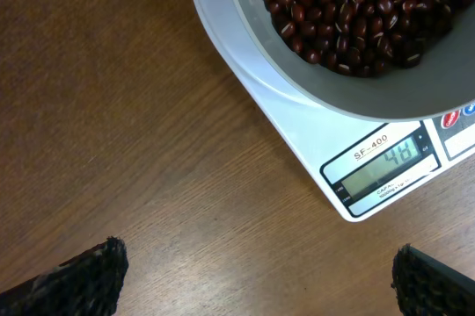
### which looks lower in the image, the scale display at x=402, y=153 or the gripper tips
The gripper tips.

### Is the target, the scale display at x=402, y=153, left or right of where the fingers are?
Right.

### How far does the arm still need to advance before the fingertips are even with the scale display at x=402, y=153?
Around 9.4 centimeters.

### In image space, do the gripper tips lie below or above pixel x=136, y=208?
Below.

